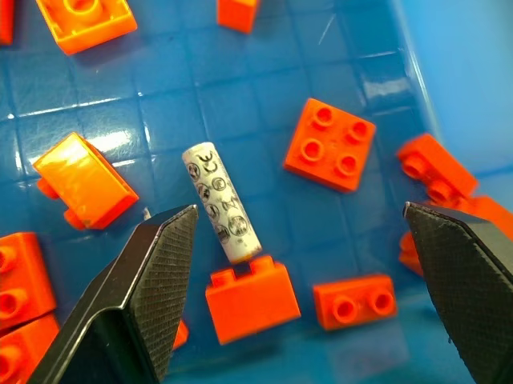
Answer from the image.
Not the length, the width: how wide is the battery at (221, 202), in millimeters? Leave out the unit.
14
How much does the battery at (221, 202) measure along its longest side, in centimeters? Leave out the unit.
5.0
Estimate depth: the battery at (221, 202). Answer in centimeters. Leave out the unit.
12.6
